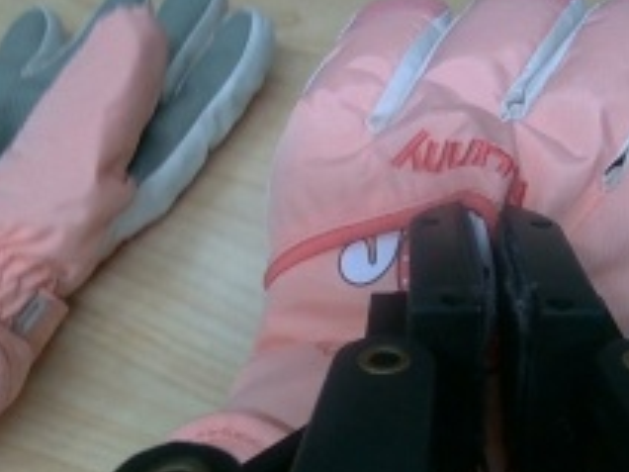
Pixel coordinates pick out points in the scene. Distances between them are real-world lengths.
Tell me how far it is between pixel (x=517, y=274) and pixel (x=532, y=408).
1.8 cm

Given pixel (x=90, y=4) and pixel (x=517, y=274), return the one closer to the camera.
pixel (x=517, y=274)

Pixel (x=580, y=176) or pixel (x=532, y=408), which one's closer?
pixel (x=532, y=408)

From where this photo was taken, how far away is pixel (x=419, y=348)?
7.5 cm

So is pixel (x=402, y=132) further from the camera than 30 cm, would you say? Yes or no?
no

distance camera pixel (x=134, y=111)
23.0 cm

